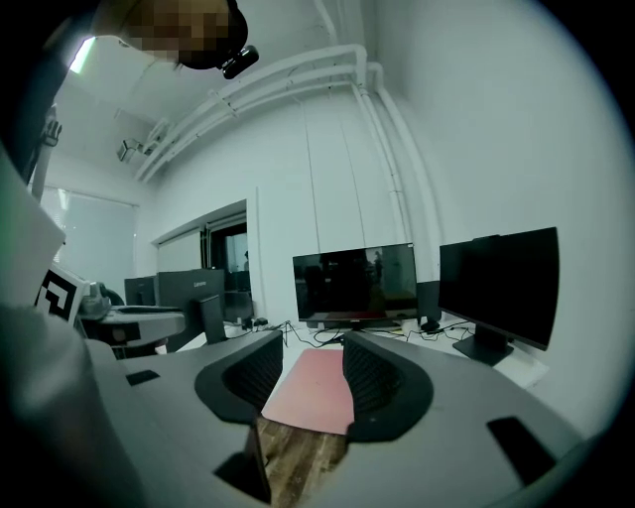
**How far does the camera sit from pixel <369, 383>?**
Somewhere near 6.3cm.

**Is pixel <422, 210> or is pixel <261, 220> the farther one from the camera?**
Probably pixel <261, 220>.

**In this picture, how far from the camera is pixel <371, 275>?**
68.8cm, roughly.

